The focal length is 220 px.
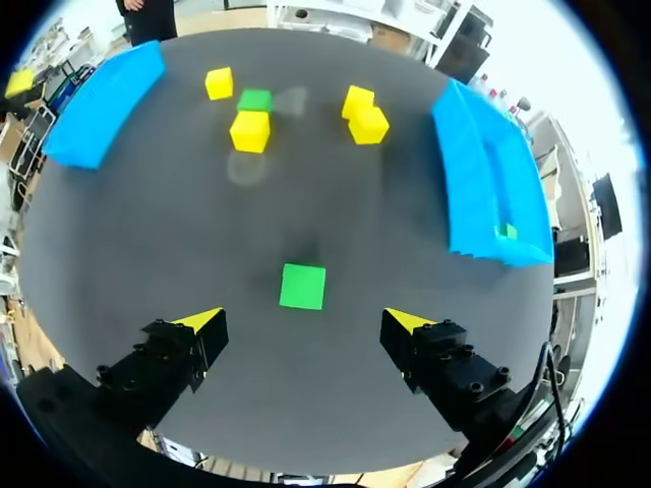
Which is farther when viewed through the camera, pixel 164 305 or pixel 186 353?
pixel 164 305

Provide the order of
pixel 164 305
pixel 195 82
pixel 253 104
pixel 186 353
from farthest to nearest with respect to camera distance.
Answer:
1. pixel 195 82
2. pixel 253 104
3. pixel 164 305
4. pixel 186 353

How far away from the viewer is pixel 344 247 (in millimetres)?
183

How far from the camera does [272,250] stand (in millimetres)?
177

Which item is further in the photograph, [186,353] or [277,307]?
[277,307]

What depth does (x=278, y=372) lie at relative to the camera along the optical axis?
0.154 meters

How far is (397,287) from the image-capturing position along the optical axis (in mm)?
179

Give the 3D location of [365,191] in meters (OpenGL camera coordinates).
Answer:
(0.050, 0.044, -0.197)

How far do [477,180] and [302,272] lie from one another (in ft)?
0.612

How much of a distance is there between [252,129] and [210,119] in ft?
0.278

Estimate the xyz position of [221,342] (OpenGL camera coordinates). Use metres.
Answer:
(-0.048, -0.055, -0.096)

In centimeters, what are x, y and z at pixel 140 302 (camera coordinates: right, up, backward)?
(-16.8, -6.3, -15.3)

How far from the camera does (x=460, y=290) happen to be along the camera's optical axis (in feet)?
0.603

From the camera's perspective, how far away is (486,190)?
0.146 m

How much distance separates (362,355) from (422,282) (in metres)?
0.087

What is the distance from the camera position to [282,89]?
0.221 m

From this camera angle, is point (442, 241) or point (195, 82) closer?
point (442, 241)

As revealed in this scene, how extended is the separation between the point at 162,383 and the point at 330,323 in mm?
143

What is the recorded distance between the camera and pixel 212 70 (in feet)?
0.736

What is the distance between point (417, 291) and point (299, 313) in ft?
0.360

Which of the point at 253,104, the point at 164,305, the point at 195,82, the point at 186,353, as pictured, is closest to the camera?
the point at 186,353

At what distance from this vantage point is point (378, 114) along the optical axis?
18.5cm

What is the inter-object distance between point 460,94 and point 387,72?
0.134m
